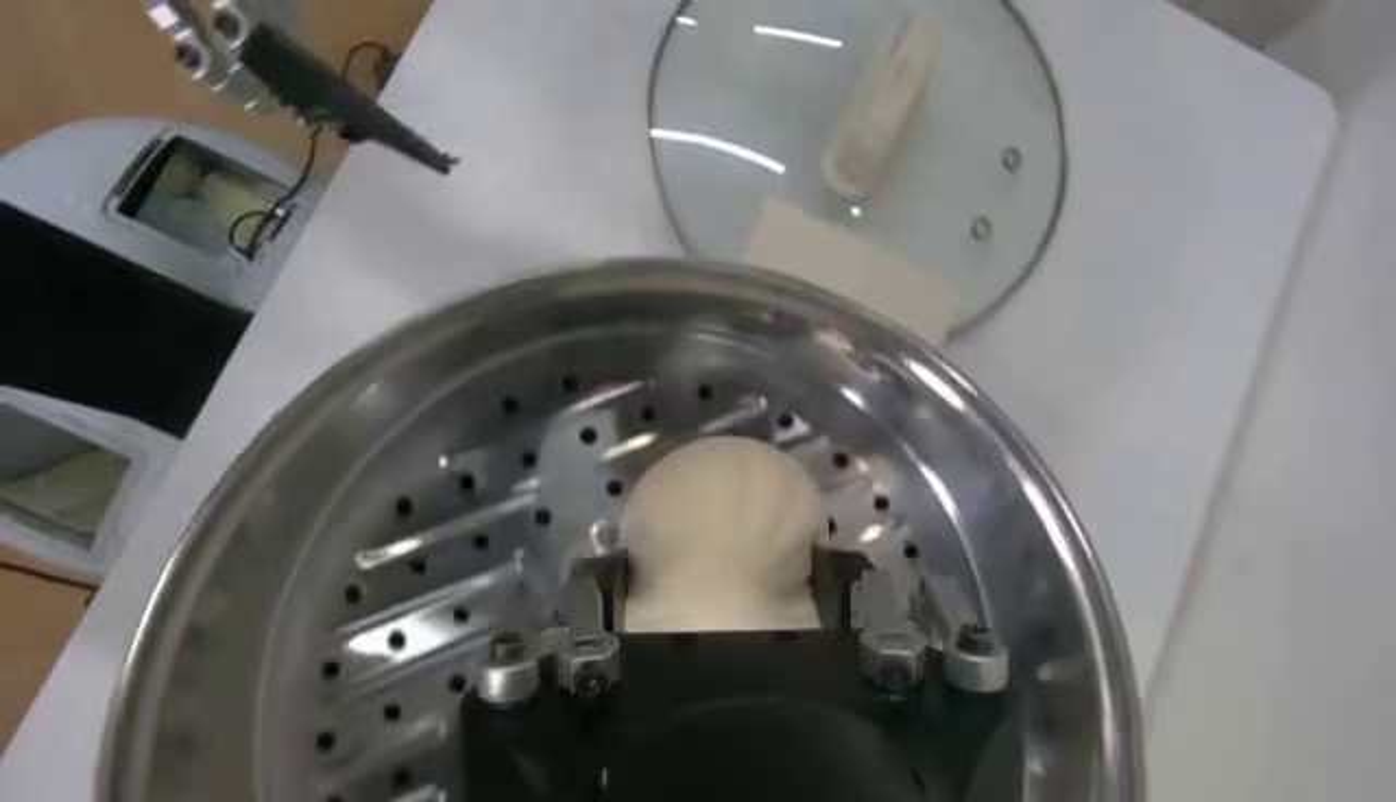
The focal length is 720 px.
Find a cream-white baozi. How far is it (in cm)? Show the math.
Location: (720, 511)
Endpoints: (620, 533), (821, 533)
Span in the image = 821 - 620 = 201 px
True span ≈ 6.7 cm
Distance = focal length · true span / span in the image = 720 · 6.7 / 201 = 24.0 cm
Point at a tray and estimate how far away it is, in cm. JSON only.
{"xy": [395, 567], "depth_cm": 27.1}
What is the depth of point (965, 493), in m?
0.261
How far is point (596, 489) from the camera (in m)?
0.285
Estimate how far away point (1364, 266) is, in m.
0.505
